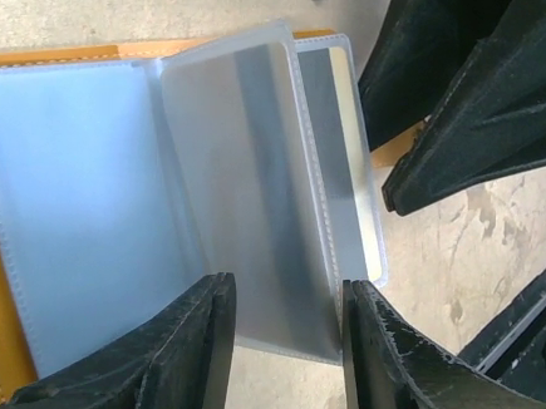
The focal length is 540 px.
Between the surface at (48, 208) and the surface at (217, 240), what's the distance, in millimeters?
47 millimeters

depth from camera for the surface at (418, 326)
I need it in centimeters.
27.2 centimeters

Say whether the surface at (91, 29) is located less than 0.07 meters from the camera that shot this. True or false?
false

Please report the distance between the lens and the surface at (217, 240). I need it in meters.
0.161 meters

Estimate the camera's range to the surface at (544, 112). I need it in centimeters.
16.9 centimeters

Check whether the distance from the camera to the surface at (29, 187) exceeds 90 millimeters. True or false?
true

